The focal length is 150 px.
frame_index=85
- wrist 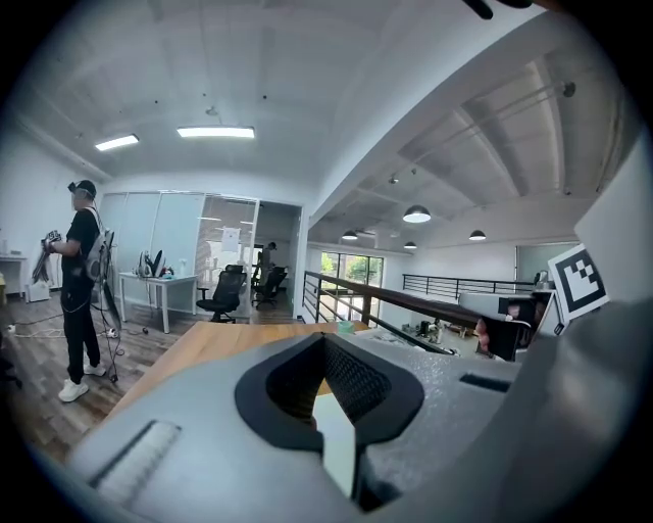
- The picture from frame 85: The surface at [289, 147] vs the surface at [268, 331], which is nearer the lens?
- the surface at [268, 331]
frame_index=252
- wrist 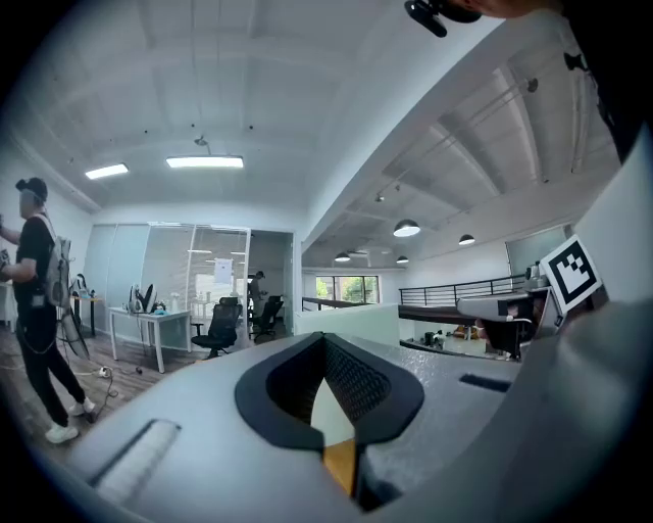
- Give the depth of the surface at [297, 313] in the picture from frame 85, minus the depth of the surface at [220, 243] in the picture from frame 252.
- 0.47 metres
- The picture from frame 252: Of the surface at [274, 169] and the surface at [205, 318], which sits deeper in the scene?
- the surface at [274, 169]
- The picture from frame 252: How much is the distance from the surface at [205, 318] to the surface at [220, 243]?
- 1.40 metres
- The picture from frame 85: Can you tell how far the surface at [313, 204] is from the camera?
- 3.10 metres
